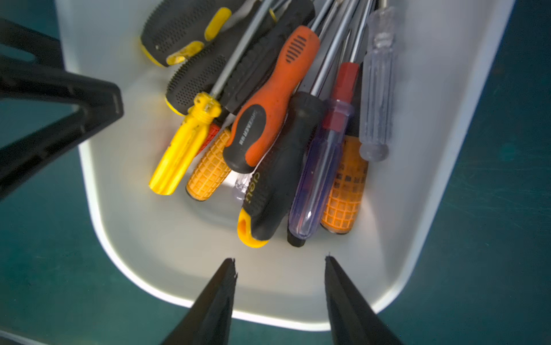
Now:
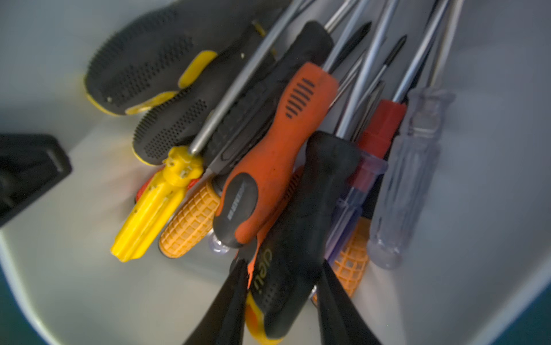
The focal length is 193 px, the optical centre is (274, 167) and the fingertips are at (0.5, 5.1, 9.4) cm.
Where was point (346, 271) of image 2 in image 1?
[340, 213]
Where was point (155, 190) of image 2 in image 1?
[186, 125]
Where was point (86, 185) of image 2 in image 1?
[132, 132]
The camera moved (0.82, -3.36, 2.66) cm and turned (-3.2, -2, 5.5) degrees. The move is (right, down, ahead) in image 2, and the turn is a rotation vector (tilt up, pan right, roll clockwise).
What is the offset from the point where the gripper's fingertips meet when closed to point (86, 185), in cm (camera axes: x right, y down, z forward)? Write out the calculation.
Same point in image 1: (132, 132)
Lens distortion: small
Without the rotation = (132, 132) rotated by (3.2, 2, -5.5) degrees = (138, 135)
Disparity in x = 138 − 86 = 52 px
Pixels from centre = 138 − 274 = -136 px
Depth = (focal length × move right − pixels from centre × move ahead) / disparity = (193 × 0.82 − (-136) × 2.66) / 52 = (158.26 − (-361.76)) / 52 = 520.02 / 52 = 10.0 cm
Right of the camera = (x − centre x) × depth / focal length = (86 − 274) × 10.0 / 193 = -9.7 cm
Down from the camera = (y − centre y) × depth / focal length = (185 − 167) × 10.0 / 193 = 0.9 cm
Offset = (right, down, depth) − fingertips = (-9.7, 0.9, 10.0) − (0.5, 5.1, 9.4) = (-10.2, -4.2, 0.6) cm
Between the fingers? no
